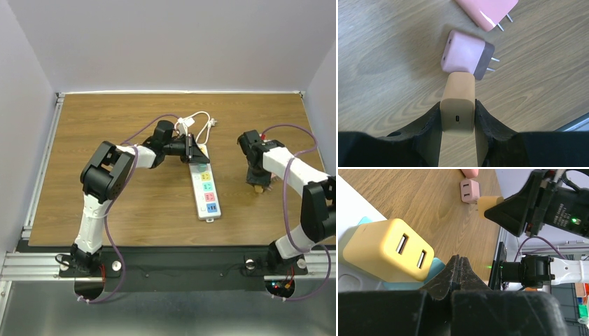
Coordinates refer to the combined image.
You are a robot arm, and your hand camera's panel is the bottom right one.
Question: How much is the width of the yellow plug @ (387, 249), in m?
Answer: 0.058

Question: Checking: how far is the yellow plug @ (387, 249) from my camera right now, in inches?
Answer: 3.4

